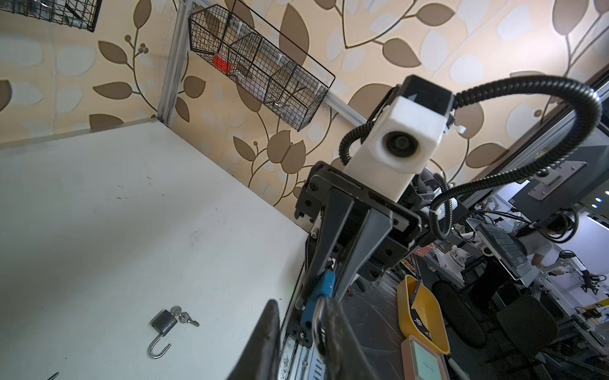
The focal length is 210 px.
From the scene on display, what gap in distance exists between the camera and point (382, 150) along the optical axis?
0.430ft

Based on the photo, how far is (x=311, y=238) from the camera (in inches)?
7.49

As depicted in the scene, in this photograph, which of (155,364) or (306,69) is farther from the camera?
(306,69)

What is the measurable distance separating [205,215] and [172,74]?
49.7 cm

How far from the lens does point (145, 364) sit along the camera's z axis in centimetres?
34.6

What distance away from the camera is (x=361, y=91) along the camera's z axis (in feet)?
2.077

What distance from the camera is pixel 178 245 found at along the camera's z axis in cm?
50.5

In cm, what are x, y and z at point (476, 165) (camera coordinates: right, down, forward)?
(51.3, -6.8, 62.9)

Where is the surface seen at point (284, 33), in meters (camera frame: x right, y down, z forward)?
(-0.059, -0.434, 0.627)

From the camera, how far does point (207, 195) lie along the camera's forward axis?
66.3 centimetres

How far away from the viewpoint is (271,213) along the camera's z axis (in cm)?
76.5

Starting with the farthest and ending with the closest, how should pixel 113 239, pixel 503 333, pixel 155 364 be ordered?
pixel 503 333
pixel 113 239
pixel 155 364

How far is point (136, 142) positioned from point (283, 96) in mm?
475

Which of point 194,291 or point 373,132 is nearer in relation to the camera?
point 373,132

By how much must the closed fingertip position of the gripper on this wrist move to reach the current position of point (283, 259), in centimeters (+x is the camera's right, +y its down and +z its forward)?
(-6.3, 14.8, 55.6)

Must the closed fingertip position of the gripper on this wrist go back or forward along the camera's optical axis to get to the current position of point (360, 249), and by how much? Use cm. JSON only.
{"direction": "forward", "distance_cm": 5.2}

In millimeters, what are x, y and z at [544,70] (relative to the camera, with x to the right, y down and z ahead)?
(584, -272, 513)

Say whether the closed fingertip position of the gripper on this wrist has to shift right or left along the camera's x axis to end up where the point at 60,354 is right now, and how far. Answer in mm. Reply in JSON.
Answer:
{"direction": "left", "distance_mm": 353}

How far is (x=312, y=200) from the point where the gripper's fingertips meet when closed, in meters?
0.108

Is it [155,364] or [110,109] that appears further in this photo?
[110,109]

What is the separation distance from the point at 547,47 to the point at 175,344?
995 millimetres

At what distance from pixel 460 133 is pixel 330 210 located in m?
0.646

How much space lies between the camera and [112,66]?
576 mm

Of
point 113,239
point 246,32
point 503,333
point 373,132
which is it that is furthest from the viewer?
point 503,333

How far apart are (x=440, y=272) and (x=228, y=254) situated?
116.7 cm

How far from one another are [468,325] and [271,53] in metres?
1.470

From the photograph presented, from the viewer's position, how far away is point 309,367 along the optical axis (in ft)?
1.547
